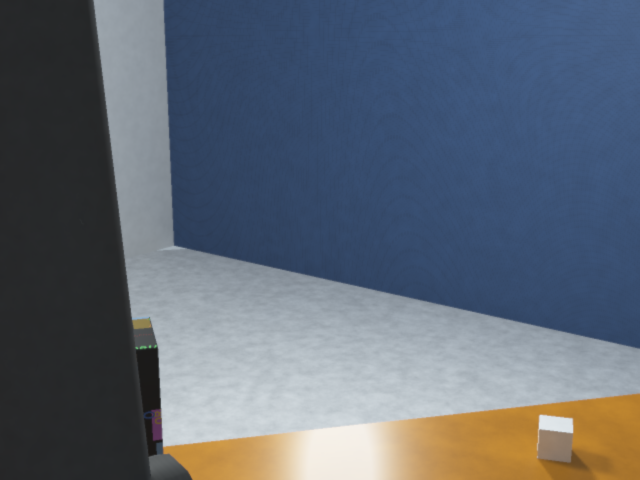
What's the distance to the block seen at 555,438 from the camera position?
799 mm
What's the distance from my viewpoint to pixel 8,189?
309 mm
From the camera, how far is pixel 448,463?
799 mm
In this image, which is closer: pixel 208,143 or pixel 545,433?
pixel 545,433
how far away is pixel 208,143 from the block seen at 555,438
4272 mm
